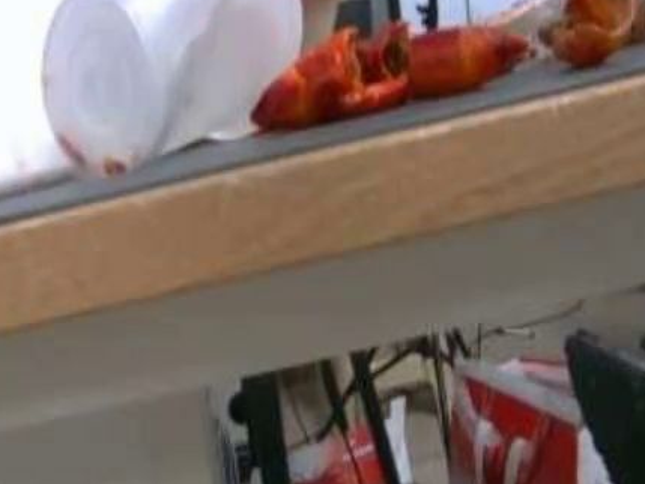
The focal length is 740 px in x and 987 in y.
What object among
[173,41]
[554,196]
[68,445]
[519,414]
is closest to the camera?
[554,196]

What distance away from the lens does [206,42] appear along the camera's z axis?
0.30m

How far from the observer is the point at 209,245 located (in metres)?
0.20

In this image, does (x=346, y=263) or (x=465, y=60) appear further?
(x=465, y=60)

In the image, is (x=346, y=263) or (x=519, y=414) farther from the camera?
(x=519, y=414)

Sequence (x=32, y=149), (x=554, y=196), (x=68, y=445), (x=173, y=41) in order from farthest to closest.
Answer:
(x=68, y=445) → (x=32, y=149) → (x=173, y=41) → (x=554, y=196)

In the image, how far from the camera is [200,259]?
195 millimetres

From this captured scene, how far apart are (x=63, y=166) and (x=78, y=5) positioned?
84 millimetres

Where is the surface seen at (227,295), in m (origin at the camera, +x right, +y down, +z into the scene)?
(-0.028, 0.012, 0.216)

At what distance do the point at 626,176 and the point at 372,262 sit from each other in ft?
0.22

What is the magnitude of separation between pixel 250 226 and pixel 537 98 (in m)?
0.08

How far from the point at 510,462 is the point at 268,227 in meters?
1.22

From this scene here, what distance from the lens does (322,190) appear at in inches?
7.85

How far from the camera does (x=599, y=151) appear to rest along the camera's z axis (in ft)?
0.69

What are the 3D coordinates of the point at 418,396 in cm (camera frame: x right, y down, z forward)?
(27.8, 35.0, 225.5)

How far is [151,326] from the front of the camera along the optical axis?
0.707 ft

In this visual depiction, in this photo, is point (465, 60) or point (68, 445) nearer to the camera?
point (465, 60)

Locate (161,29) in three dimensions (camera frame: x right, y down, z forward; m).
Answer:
(-0.060, -0.058, 0.268)

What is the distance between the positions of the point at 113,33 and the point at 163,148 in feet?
0.14

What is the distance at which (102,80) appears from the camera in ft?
0.88

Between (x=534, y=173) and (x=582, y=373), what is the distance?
0.289ft

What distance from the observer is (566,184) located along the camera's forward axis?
20.9 centimetres

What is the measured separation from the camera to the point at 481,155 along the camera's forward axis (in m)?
0.21
